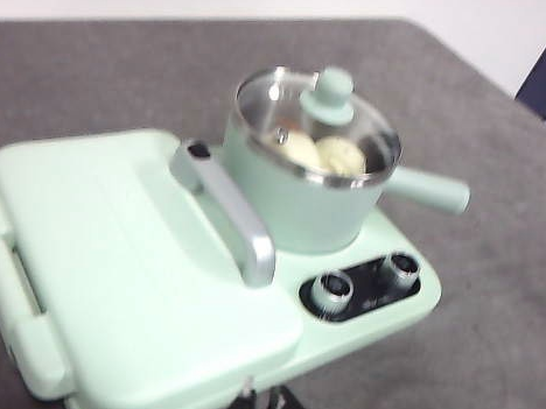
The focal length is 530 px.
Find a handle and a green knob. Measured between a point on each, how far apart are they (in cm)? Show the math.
Handle: pixel (195, 167), depth: about 41.6 cm
Green knob: pixel (324, 103), depth: about 44.4 cm
Offset in the image plane: about 12.0 cm
Depth offset = 44.4 - 41.6 = 2.8 cm
Straight-line distance = sqrt(offset in the image plane^2 + depth offset^2) = sqrt(12.0^2 + 2.8^2) = 12.3 cm
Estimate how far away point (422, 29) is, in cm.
111.3
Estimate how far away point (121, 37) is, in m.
0.763
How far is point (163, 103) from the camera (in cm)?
68.6
